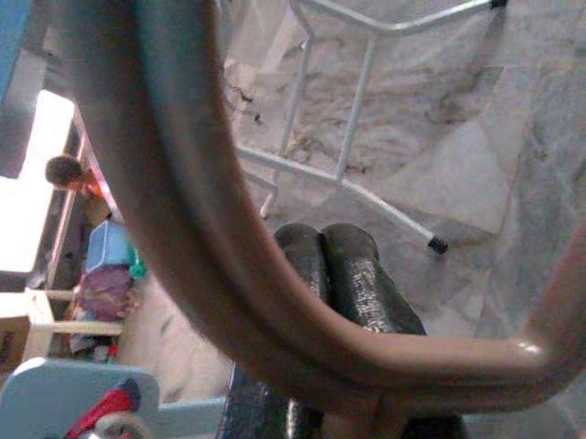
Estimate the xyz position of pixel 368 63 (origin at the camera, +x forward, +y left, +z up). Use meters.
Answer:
(0.784, -0.152, 0.330)

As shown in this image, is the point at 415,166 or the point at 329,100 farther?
the point at 329,100

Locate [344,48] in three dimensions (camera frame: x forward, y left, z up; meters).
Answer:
(1.038, -0.135, 0.478)

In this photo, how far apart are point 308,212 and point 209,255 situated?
0.982m

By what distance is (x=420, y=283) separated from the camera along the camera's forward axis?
29.75 inches

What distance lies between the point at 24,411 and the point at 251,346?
52.8cm

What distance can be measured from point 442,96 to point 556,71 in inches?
8.03

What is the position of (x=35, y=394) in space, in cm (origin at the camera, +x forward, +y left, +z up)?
(43.7, 30.8, -20.7)

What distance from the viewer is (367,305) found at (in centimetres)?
6.9

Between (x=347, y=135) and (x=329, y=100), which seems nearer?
(x=347, y=135)

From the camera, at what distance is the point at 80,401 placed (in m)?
0.457

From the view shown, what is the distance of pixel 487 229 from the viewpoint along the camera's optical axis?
68.2 cm

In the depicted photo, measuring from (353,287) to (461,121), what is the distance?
2.596 feet

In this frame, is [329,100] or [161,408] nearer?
[161,408]

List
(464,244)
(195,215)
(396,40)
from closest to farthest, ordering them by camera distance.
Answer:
1. (195,215)
2. (464,244)
3. (396,40)

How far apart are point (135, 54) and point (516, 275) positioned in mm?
720

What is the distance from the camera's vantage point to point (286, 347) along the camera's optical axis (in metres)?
0.056

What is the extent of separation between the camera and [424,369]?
0.208 feet

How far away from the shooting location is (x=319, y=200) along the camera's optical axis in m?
1.006

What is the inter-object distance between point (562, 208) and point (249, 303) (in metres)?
0.707

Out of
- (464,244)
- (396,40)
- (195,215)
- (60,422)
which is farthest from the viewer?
(396,40)

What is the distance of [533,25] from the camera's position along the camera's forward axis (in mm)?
688

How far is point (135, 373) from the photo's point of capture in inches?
19.75
